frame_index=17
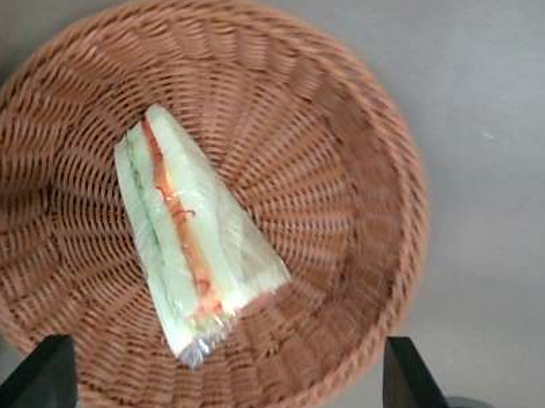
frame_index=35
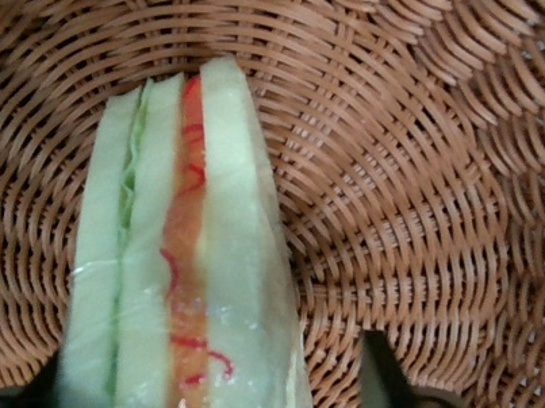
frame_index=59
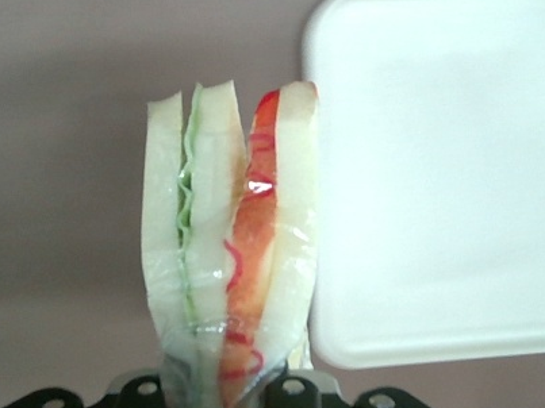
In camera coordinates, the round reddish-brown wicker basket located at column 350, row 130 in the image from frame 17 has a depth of thirteen inches.
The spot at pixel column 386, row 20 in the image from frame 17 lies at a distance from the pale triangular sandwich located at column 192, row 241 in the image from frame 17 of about eight inches.
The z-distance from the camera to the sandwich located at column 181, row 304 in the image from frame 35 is five inches.
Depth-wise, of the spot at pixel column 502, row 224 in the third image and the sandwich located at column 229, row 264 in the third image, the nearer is the sandwich located at column 229, row 264 in the third image.
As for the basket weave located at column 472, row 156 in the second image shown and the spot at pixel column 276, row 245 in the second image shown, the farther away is the basket weave located at column 472, row 156 in the second image shown.
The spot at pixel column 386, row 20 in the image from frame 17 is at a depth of fourteen inches.
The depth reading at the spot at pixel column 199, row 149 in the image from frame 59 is six inches.
